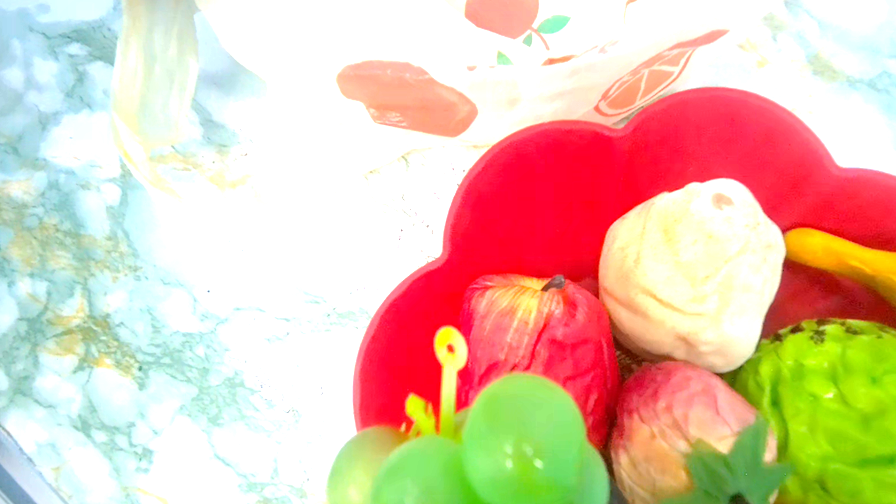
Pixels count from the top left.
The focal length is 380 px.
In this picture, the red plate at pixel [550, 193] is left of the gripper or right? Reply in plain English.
Easy: right.
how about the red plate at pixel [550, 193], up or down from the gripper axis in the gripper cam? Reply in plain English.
In the picture, up.
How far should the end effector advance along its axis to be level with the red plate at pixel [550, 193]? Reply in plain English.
About 11.1 cm.
